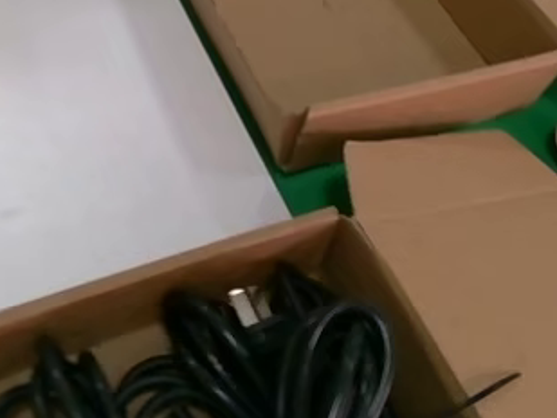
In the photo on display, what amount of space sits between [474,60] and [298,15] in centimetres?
12.3

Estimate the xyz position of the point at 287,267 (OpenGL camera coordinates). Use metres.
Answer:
(0.004, -0.027, -0.336)

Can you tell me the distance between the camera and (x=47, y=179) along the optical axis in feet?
1.23

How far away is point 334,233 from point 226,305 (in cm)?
6.1

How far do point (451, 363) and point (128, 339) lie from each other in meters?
0.14

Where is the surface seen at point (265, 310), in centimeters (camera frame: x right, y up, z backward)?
(-0.7, -4.7, -33.3)

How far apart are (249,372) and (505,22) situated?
11.73 inches

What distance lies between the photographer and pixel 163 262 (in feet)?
0.98

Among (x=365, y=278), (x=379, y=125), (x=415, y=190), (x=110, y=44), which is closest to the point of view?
(x=365, y=278)

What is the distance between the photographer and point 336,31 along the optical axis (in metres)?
0.48

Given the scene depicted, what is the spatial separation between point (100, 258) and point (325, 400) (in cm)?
14.5

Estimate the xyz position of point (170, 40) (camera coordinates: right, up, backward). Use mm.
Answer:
(-69, 108, -443)

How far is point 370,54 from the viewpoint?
1.542 ft

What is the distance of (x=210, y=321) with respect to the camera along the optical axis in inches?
11.85

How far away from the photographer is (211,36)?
1.435ft

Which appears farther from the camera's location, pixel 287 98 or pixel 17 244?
pixel 287 98

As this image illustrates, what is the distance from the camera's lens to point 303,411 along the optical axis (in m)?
0.27

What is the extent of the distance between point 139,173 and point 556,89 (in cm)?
28.4

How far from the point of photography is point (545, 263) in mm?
378

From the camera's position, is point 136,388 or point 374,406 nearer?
point 374,406

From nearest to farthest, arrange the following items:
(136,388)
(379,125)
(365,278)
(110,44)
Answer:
1. (136,388)
2. (365,278)
3. (379,125)
4. (110,44)

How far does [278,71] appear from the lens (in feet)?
1.47

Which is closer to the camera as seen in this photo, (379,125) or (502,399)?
(502,399)
